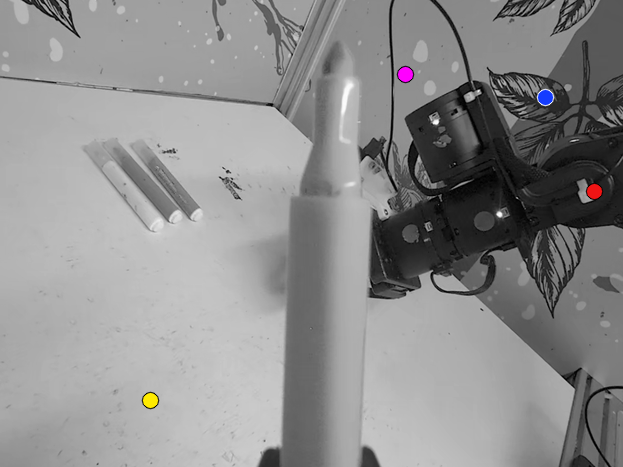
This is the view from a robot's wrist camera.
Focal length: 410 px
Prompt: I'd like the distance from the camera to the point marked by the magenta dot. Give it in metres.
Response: 0.734 metres

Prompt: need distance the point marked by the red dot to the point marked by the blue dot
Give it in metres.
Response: 0.399 metres

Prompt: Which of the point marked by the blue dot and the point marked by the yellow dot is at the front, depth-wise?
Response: the point marked by the yellow dot

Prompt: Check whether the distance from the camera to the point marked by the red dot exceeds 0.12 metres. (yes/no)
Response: yes

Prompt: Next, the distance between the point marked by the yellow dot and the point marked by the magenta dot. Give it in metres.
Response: 0.646 metres

